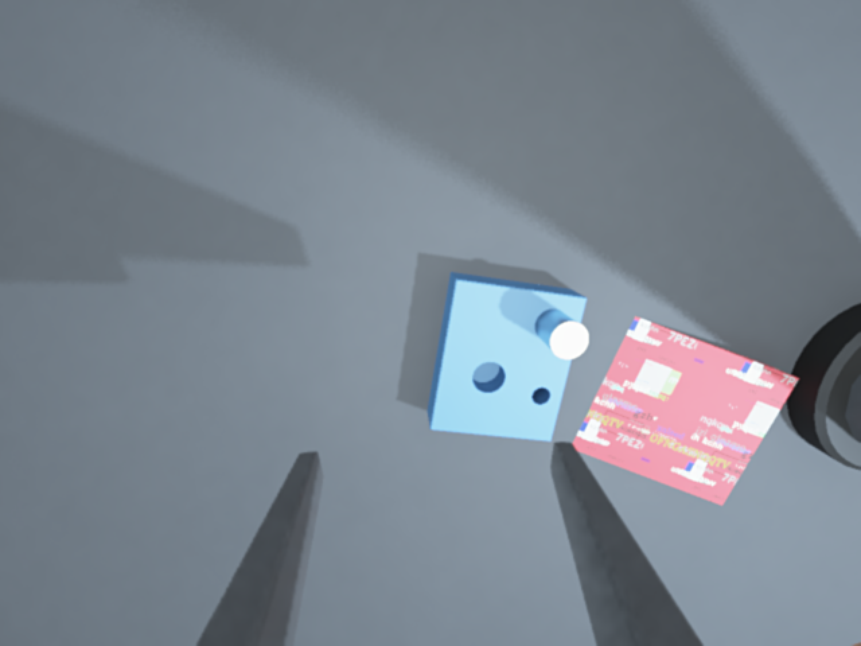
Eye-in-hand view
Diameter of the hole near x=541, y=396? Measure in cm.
0.9
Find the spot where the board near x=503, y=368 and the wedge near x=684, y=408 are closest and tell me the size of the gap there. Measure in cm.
2.3
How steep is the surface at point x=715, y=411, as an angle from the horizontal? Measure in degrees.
10
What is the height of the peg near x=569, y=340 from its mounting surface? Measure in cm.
2.1
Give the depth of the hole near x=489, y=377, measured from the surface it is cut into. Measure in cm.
1.2
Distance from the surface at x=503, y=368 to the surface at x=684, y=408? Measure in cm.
10.1
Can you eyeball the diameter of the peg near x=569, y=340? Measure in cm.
1.5
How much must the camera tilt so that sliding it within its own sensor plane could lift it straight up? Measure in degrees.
73
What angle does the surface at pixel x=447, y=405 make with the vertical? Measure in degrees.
90
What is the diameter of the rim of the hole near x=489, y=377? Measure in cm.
1.5
